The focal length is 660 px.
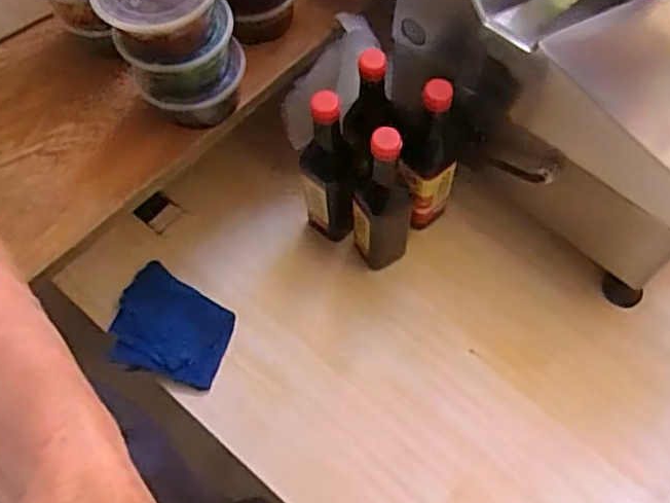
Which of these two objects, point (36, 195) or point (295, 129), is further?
point (295, 129)

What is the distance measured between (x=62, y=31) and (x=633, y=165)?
66.5 cm

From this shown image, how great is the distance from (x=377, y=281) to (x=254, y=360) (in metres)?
0.182

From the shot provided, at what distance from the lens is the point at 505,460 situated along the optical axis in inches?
30.18

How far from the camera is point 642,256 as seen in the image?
0.739 m

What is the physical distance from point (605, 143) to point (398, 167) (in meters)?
0.231

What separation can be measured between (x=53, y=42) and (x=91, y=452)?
2.234ft

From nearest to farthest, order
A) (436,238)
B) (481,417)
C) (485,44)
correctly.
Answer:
(485,44) → (481,417) → (436,238)

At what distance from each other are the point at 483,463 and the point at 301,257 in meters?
0.337

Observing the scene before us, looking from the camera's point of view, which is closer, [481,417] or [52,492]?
[52,492]

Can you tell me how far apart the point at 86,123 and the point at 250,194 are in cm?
26.0

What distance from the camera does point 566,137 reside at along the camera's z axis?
0.699 meters

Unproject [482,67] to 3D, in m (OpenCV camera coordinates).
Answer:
(0.170, -0.212, 0.733)

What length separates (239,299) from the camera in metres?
0.852

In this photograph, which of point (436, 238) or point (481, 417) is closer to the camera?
point (481, 417)

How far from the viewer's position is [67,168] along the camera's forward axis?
0.710 meters

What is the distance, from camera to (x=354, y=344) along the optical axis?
83.0 cm

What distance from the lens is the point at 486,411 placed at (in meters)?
0.788

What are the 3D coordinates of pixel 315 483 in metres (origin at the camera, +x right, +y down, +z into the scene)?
(-0.019, 0.258, 0.769)

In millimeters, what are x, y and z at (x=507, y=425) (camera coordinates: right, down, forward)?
(204, 202, 780)

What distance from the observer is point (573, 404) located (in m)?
0.779

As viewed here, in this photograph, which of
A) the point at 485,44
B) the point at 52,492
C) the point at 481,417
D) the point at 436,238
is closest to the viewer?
the point at 52,492

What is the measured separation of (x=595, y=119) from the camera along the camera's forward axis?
650mm
